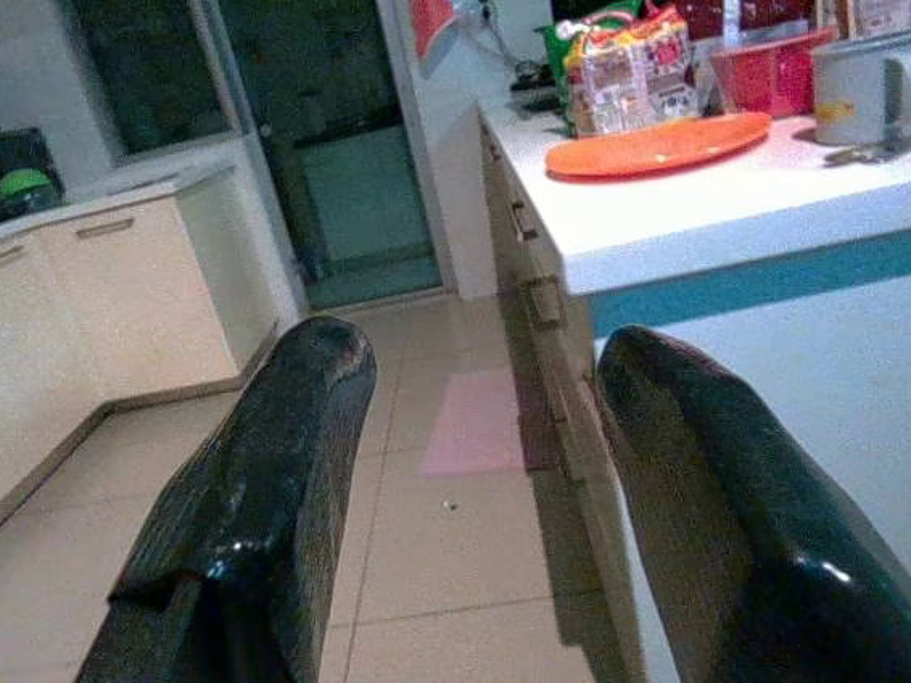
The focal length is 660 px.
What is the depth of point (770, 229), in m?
0.446
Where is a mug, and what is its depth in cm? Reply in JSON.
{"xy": [868, 79], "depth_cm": 51.4}
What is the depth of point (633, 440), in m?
0.092
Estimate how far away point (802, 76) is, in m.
0.694
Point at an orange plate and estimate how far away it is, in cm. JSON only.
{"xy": [564, 160], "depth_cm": 70.6}
